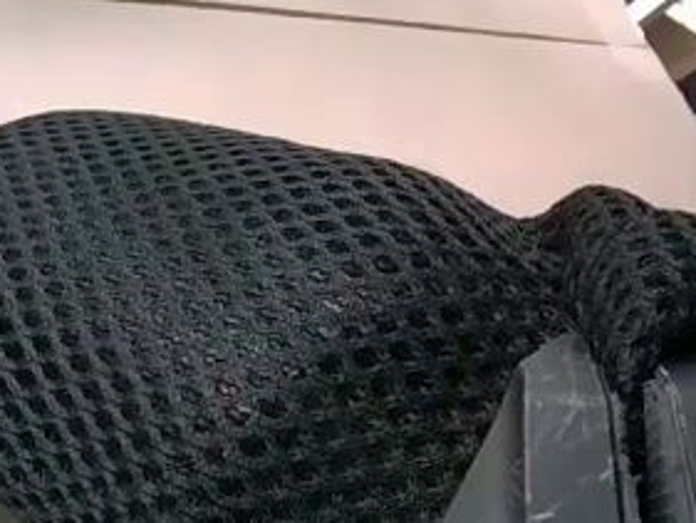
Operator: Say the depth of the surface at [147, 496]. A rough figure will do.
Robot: 11 centimetres
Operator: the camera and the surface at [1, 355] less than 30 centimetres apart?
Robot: yes
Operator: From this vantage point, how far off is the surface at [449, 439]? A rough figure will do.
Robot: 10 centimetres
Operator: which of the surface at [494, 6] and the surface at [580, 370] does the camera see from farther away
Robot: the surface at [494, 6]
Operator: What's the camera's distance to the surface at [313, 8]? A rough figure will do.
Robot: 32 centimetres
